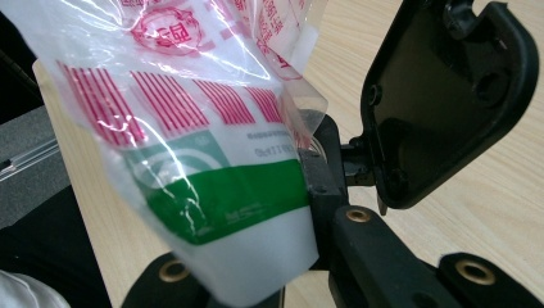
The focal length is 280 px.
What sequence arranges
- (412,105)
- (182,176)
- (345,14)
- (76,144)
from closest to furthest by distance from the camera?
(182,176) → (412,105) → (76,144) → (345,14)

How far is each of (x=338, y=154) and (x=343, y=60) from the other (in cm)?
20.5

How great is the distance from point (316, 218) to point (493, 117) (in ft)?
0.167

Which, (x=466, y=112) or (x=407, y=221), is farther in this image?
(x=407, y=221)

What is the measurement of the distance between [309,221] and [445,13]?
0.253 feet

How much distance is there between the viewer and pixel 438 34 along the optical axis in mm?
92

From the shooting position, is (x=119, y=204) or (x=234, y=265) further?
(x=119, y=204)

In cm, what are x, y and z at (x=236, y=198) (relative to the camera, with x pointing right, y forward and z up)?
(-0.8, 6.4, -1.0)

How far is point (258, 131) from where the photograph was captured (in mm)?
73

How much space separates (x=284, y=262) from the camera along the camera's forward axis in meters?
0.068

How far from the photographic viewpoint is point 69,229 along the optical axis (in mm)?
305

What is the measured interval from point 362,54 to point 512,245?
0.224 metres

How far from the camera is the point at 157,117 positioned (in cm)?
6.3

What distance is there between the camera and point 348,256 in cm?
6.5

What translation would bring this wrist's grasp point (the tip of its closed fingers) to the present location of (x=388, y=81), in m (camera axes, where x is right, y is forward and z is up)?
(0.045, 0.016, 0.042)

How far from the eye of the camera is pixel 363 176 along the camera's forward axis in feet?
0.439

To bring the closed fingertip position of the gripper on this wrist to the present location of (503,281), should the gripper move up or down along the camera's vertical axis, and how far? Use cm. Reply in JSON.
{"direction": "down", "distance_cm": 1.7}

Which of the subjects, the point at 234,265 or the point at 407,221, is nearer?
the point at 234,265

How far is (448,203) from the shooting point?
20.4 centimetres

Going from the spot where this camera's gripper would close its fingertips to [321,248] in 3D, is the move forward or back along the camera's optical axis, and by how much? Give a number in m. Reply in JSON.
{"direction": "back", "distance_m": 0.032}

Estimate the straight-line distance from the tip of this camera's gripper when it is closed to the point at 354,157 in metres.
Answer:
0.046

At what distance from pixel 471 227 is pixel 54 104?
435mm

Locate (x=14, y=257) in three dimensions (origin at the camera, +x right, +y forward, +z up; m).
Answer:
(-0.268, 0.290, -0.108)

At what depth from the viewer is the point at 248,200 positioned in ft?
0.215

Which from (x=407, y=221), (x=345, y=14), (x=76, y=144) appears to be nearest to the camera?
(x=407, y=221)

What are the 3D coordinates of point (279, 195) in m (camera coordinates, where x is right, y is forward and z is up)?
(0.002, 0.071, -0.010)

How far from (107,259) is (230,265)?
200 millimetres
